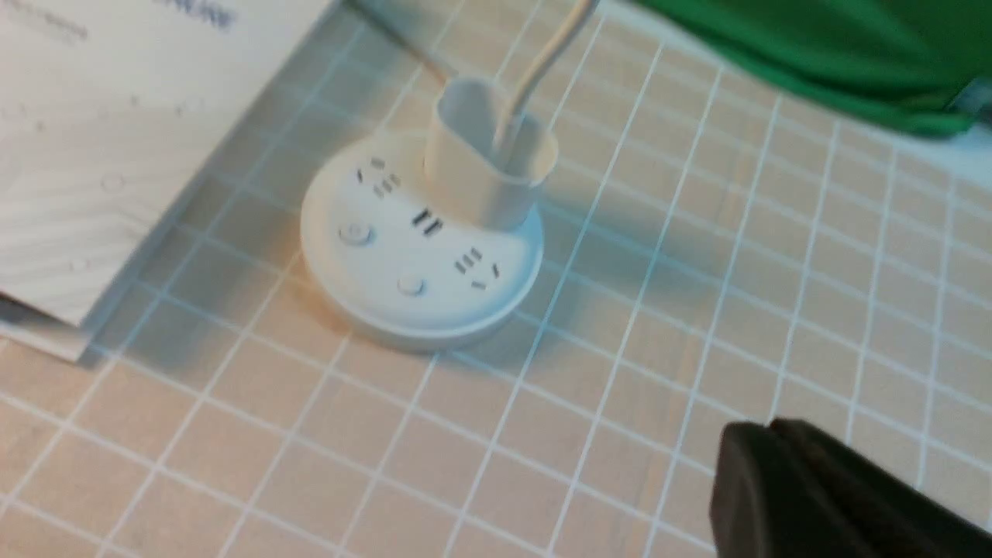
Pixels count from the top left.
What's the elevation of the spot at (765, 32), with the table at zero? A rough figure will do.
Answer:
It's 19 millimetres up.
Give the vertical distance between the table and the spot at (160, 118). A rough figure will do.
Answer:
Its height is 36 millimetres.
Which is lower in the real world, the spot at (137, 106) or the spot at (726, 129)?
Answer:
It's the spot at (726, 129).
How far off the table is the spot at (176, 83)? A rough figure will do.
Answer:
Its height is 36 millimetres.
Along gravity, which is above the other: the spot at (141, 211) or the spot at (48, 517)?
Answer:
It's the spot at (141, 211).
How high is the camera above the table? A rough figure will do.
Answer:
The camera is at 364 millimetres.
